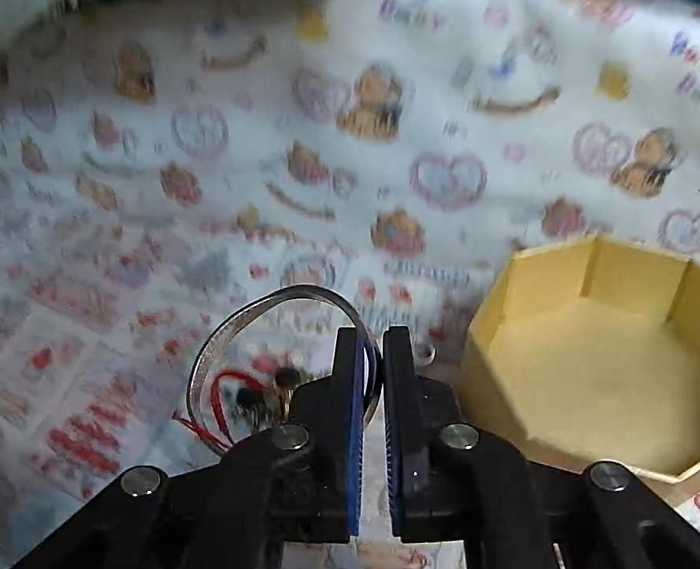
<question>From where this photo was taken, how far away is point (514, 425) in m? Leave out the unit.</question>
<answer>0.141</answer>
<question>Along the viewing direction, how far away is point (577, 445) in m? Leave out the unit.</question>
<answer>0.164</answer>
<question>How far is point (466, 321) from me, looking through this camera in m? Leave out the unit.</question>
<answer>0.223</answer>
